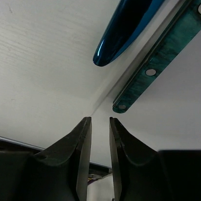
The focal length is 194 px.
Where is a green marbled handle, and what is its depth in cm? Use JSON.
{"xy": [174, 46], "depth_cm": 10.1}
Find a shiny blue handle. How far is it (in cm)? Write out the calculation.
Position in the image: (133, 16)
Opposite edges: (116, 7), (145, 26)
Size in pixels = √((145 − 116)² + (26 − 7)²) = 35 px
Real size ≈ 1.7 cm
Distance = focal length × real size / size in pixels = 194 × 1.7 / 35 = 9.4 cm
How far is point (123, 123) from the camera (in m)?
0.20
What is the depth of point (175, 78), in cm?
13.0
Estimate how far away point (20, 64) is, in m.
0.14
